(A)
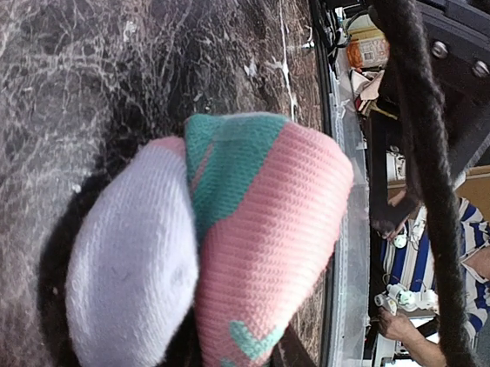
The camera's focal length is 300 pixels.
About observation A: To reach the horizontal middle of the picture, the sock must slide right.
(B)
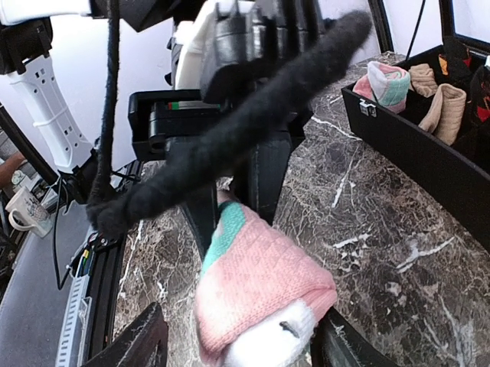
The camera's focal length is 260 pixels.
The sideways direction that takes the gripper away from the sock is left.
